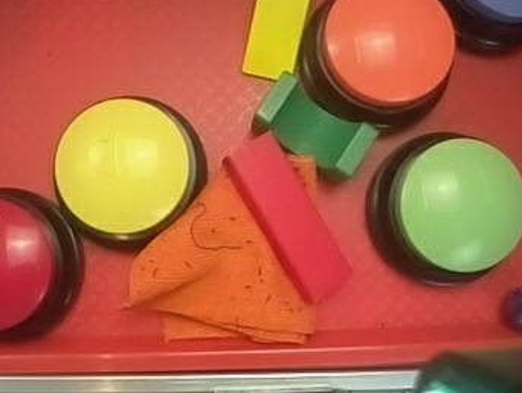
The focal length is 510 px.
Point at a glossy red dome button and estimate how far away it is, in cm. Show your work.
Position in the image: (388, 32)
Endpoints: (322, 41), (454, 41)
Span in the image = 454 - 322 = 132 px
Physical span ≈ 7.2 cm
Depth = focal length * physical span / span in the image = 510 * 7.2 / 132 = 27.8 cm
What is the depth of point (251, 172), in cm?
26.6
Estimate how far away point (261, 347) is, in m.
0.281
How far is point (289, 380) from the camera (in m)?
0.282
